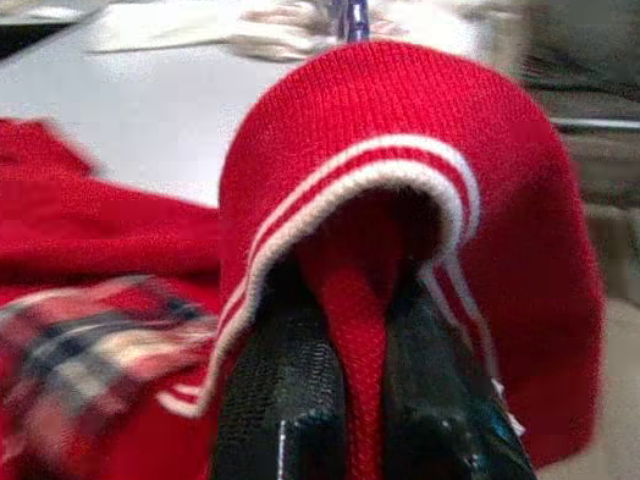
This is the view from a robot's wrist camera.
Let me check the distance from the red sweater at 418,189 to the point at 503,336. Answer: 0.058 m
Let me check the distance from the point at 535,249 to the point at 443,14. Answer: 0.638 m
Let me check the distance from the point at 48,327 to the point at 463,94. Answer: 0.184 m
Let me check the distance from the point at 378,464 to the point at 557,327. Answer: 0.062 m
